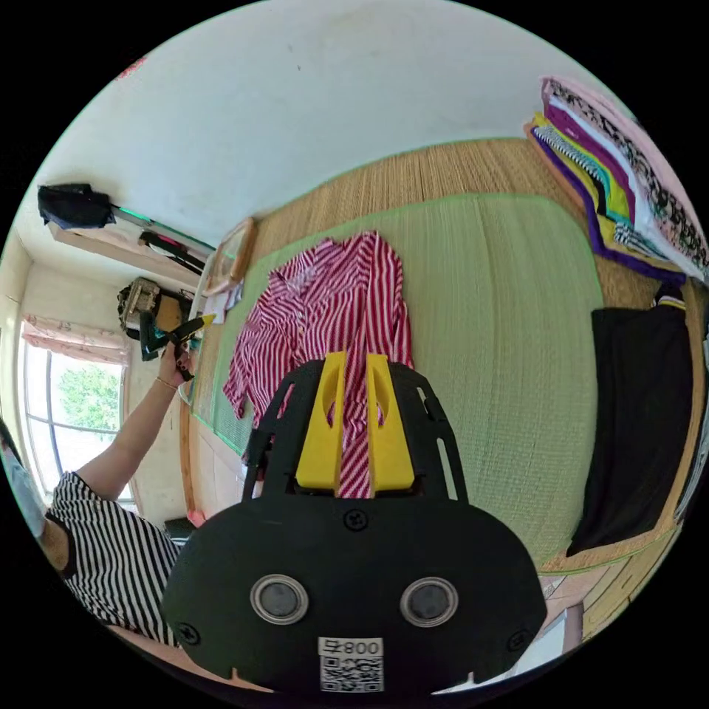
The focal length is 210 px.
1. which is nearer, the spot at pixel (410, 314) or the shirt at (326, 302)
spot at pixel (410, 314)
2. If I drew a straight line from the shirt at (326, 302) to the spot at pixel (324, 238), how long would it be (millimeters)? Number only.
166
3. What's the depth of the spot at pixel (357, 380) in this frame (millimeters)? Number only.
299
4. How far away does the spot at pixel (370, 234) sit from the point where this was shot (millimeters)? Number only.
321
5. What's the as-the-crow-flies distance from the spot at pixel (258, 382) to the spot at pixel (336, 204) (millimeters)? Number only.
452
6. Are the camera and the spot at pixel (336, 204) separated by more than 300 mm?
Yes.
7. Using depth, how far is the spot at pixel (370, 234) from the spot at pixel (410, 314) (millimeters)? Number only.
169
